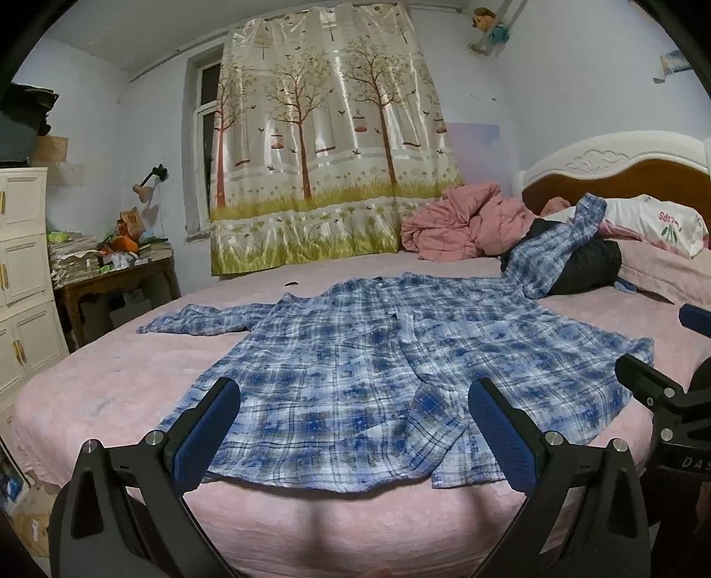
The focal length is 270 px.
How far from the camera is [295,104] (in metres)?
1.405

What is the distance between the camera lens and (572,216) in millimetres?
601

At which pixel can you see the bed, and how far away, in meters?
(133, 382), 0.343 meters

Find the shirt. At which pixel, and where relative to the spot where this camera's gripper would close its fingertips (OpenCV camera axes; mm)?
(355, 378), offset (1, 59, 183)

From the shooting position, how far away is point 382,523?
0.138m

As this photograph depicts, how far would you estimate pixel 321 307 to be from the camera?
663 millimetres

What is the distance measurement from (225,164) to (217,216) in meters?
0.323

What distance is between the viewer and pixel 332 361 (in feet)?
1.195

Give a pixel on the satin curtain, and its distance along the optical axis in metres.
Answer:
[329, 147], 1.410 metres

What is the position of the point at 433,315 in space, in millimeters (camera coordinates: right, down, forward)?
(145, 28, 488)

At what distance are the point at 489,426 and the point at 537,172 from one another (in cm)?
171.1

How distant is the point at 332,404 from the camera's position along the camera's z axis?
0.837 feet

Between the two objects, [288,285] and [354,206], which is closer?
[288,285]

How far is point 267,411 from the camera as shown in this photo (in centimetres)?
25.2

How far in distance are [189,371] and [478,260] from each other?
1.086 metres

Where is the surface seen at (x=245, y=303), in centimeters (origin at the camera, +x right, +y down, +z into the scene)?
(-35.3, 1.2, 83.3)

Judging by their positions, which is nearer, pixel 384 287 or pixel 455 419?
pixel 455 419

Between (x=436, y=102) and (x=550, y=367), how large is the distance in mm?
1755

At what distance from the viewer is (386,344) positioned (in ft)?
1.285

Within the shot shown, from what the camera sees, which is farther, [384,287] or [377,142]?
[377,142]
